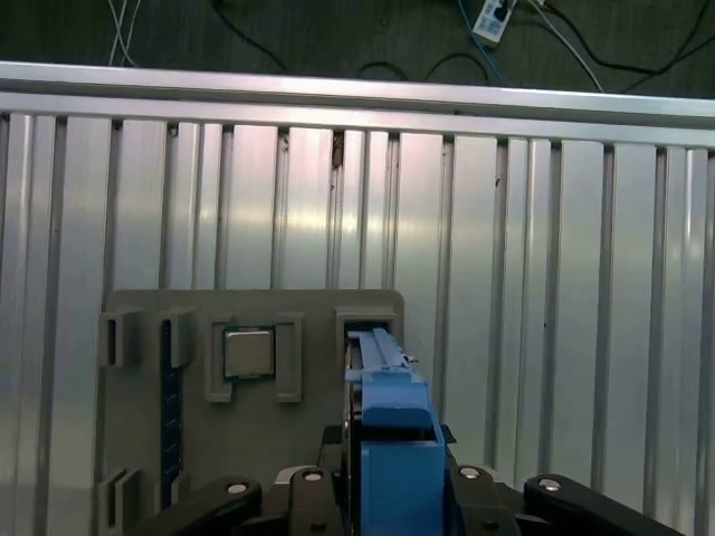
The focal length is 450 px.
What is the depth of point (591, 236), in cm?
32.5
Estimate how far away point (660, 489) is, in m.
0.322
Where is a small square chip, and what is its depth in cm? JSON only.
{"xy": [248, 352], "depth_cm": 30.0}
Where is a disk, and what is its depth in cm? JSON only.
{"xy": [389, 424], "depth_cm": 11.4}
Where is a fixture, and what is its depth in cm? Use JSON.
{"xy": [145, 306], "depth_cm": 30.7}
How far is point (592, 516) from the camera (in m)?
0.098
